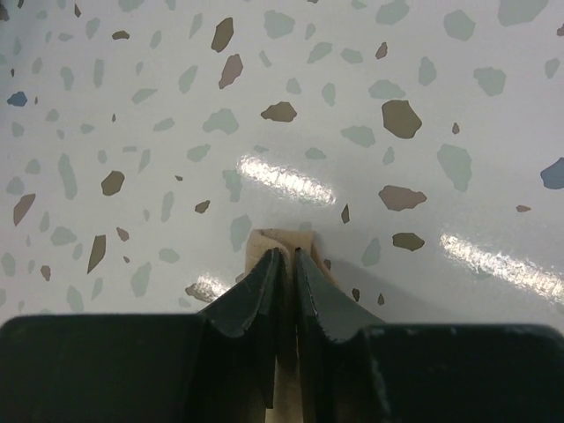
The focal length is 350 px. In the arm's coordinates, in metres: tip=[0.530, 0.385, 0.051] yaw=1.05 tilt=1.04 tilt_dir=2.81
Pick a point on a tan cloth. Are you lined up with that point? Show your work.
Tan cloth: pixel (263, 240)
Spot straight below the gripper: (294, 258)
Error right in the image ≈ -0.017 m
Error up in the image ≈ 0.010 m
Image right, in the arm's axes = (cos(yaw), sin(yaw)) = (cos(1.05), sin(1.05)) = (0.498, 0.867)
Image up, in the arm's axes = (-sin(yaw), cos(yaw)) = (-0.867, 0.498)
Move = error right × image right + error up × image up = -0.017 × (0.498, 0.867) + 0.010 × (-0.867, 0.498) = (-0.017, -0.010) m
Target = tip + move = (0.530, 0.385) + (-0.017, -0.010) = (0.513, 0.375) m
Distance to move = √((-0.017)² + (-0.010)²) = 0.01972 m
Lined up (within 0.02 m)? 0.01972 < 0.02, so yes
